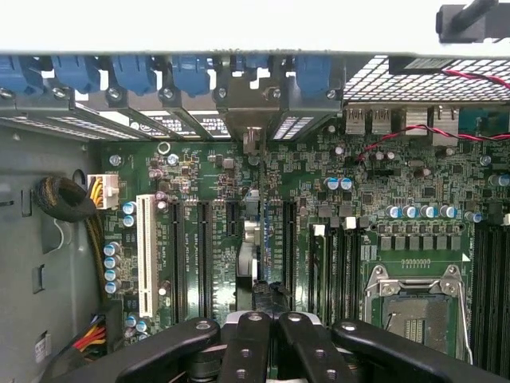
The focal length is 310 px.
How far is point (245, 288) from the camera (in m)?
0.164
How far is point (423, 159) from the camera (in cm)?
22.9
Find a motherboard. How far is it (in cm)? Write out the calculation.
Pixel: (363, 233)
Edges: (104, 224), (474, 244)
Apparent size = sqrt((474 - 104)^2 + (244 - 224)^2) = 371 px
Physical size: about 27.5 cm
Distance = focal length * physical size / apparent size = 310 * 27.5 / 371 = 23.0 cm
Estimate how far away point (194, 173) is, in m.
0.227
